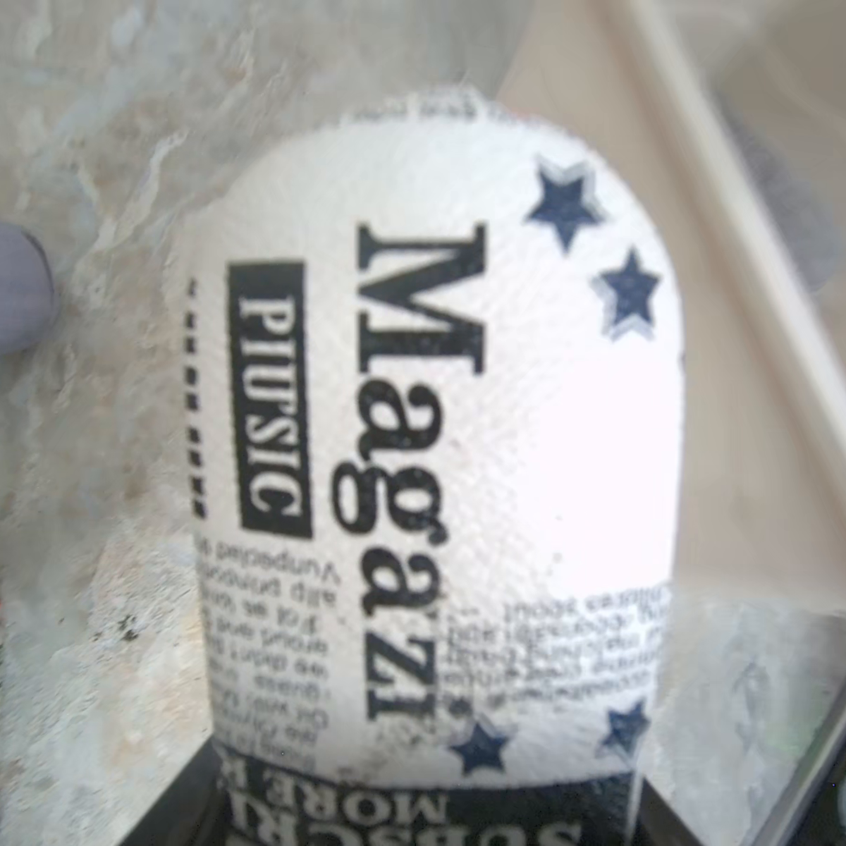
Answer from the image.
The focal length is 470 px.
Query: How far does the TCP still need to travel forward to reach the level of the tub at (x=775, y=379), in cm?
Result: 9.6 centimetres
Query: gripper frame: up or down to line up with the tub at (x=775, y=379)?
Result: up
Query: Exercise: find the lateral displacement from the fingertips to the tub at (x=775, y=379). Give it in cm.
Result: right 13.0 centimetres
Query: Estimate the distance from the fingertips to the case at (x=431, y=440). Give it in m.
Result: 0.063 metres
